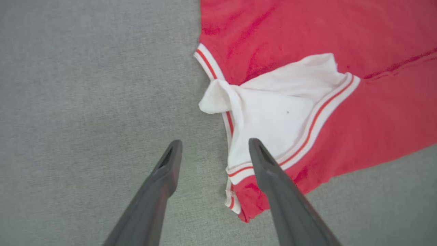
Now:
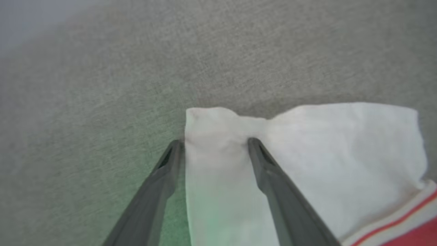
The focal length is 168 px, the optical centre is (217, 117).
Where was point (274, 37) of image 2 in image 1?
out of view
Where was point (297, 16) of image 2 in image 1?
out of view
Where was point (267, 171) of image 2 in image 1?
on the gripper
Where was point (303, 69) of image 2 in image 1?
out of view
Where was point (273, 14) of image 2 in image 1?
out of view
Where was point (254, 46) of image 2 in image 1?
out of view
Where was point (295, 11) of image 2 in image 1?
out of view
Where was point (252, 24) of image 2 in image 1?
out of view
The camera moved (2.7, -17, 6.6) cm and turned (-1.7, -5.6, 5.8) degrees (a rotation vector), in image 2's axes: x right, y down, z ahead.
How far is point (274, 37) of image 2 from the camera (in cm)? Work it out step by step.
Match in image 1: out of view, so can't triangulate
Estimated depth ≈ 12.4 cm
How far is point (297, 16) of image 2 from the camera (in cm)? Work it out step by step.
Match in image 1: out of view, so can't triangulate
Estimated depth ≈ 12.6 cm
